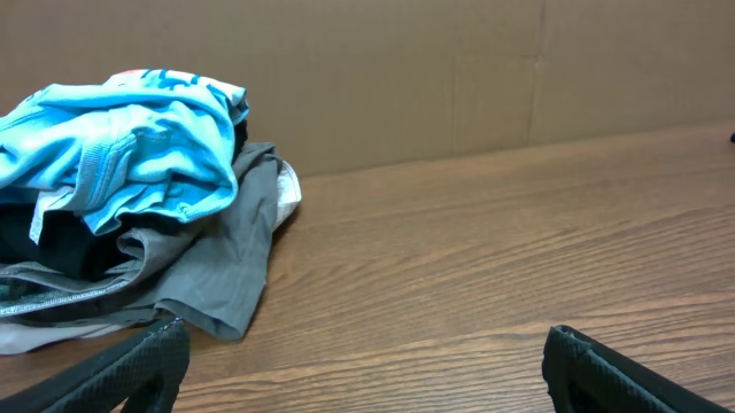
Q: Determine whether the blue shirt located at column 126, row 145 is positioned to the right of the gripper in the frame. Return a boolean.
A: False
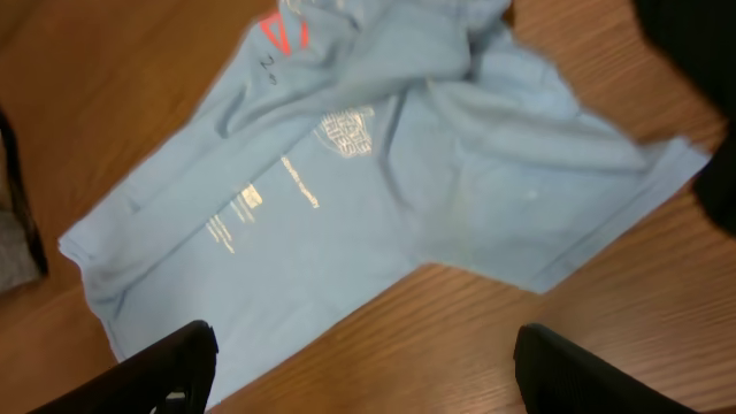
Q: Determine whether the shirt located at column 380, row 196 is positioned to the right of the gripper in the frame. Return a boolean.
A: True
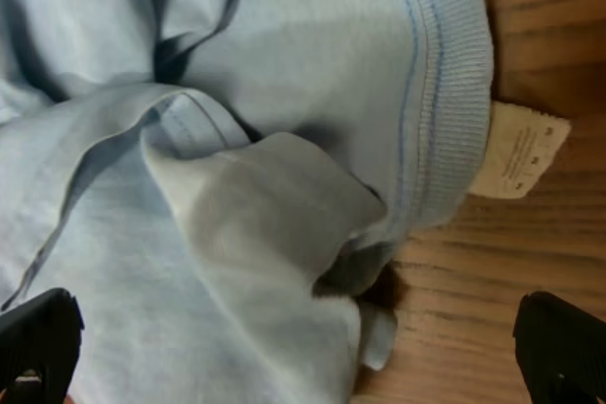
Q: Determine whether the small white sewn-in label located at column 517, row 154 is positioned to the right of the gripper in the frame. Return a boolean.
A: True
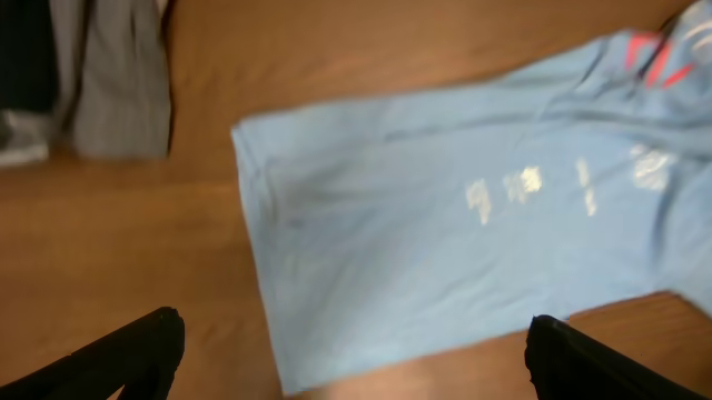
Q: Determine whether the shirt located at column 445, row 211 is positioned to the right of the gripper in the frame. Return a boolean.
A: True
